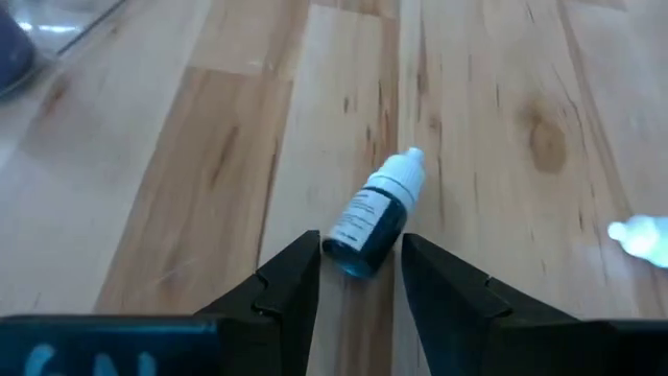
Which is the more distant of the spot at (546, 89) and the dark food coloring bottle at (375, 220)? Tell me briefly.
The spot at (546, 89), by depth.
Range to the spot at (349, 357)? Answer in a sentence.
It's 10.0 centimetres away.
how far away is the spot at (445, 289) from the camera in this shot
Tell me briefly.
Depth: 7.6 centimetres.
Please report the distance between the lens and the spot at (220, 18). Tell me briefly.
Looks like 15.3 centimetres.
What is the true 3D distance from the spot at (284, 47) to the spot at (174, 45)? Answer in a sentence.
I get 4.6 centimetres.
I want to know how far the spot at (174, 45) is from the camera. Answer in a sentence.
I'd say 14.3 centimetres.
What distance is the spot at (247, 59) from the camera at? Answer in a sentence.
The spot at (247, 59) sits about 14.4 centimetres away.
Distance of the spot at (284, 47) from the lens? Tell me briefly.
Roughly 15.0 centimetres from the viewpoint.
